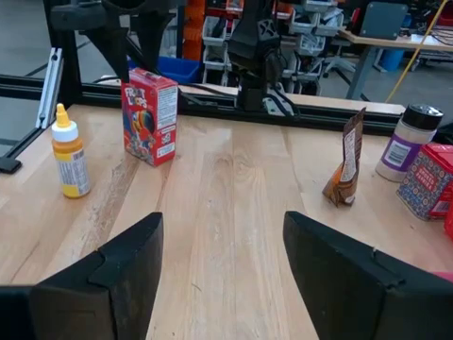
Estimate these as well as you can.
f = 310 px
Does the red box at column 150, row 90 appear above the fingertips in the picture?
yes
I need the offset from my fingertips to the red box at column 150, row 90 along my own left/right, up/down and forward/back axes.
left 6.7 cm, then up 1.6 cm, then forward 31.3 cm
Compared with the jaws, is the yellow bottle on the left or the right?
left
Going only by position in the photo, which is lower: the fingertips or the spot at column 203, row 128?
the fingertips
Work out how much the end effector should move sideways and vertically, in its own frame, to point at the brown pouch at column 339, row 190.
right 17.9 cm, then down 10.5 cm
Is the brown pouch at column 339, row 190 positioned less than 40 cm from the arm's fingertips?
yes
